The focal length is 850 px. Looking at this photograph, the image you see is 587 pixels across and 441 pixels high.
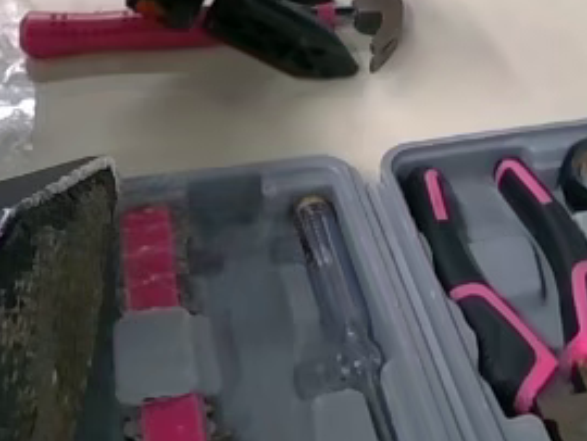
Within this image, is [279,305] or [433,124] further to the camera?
[433,124]

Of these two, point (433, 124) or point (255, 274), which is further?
point (433, 124)

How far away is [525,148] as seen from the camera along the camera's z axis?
12.19 inches

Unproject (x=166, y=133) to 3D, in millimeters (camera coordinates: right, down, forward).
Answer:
(-52, -36, 347)

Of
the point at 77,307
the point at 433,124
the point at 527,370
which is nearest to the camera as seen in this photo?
the point at 77,307

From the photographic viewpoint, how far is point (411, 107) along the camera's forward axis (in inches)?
13.99

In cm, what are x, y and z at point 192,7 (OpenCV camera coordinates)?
(-4.4, -9.2, 35.9)

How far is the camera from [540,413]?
0.24 m

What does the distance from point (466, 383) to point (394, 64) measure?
17.8cm

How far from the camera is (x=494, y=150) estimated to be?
0.31 meters

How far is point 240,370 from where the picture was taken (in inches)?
10.18

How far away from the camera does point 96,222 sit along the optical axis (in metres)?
0.10

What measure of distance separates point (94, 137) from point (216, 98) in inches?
2.10

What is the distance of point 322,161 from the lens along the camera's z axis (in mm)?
304

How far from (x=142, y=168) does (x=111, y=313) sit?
0.08 m

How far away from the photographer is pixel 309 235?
29.0cm

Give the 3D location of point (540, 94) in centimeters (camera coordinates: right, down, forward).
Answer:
(10.7, -5.5, 36.1)

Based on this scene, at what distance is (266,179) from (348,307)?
6.0 cm

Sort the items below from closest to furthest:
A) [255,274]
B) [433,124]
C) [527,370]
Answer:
[527,370] < [255,274] < [433,124]

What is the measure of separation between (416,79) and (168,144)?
0.369ft

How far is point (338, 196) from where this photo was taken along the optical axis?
0.977 feet
